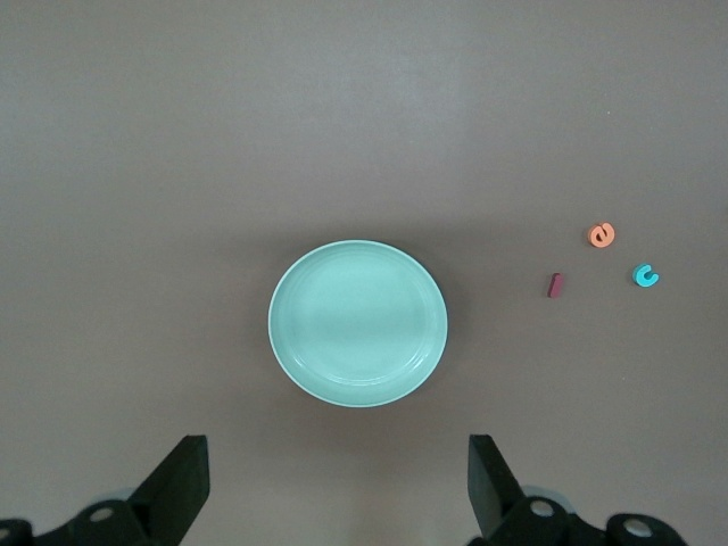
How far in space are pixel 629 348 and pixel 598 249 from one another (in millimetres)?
129

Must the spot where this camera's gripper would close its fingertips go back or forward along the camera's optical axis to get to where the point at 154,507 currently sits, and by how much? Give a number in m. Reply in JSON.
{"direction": "back", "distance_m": 0.050}

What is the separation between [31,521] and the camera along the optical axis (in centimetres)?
59.8

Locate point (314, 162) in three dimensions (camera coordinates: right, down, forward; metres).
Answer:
(-0.056, -0.122, 0.463)

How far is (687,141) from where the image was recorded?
0.448 meters

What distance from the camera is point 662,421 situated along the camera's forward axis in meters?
0.536

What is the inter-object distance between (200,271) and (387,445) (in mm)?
310

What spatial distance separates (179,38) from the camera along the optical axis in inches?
17.07

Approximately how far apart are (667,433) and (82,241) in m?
0.732

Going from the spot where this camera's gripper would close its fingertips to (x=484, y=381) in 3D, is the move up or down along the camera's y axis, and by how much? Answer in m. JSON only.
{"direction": "down", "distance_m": 0.062}

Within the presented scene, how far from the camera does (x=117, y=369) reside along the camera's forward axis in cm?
53.4

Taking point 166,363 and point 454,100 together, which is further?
point 166,363

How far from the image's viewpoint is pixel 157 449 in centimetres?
56.4

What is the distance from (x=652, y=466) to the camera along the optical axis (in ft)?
1.818

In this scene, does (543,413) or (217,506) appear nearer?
(543,413)

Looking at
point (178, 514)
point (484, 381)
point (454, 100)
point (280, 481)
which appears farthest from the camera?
point (280, 481)

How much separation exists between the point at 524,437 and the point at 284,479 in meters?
0.312

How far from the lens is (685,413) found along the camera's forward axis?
53.3 centimetres

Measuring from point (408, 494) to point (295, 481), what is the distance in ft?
0.490

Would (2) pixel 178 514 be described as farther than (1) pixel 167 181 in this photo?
No

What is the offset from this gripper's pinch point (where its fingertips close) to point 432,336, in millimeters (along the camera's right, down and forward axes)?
(83, 3, 330)

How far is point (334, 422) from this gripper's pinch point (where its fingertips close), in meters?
0.401

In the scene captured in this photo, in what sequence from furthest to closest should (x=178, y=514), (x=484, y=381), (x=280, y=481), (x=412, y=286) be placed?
(x=280, y=481)
(x=484, y=381)
(x=412, y=286)
(x=178, y=514)

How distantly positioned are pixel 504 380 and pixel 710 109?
1.162ft

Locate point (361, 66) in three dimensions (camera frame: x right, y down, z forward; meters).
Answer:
(-0.006, -0.210, 0.437)

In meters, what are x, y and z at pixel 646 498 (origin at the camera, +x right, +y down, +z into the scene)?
(0.362, 0.287, 0.567)

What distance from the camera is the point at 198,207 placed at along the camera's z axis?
1.570 ft
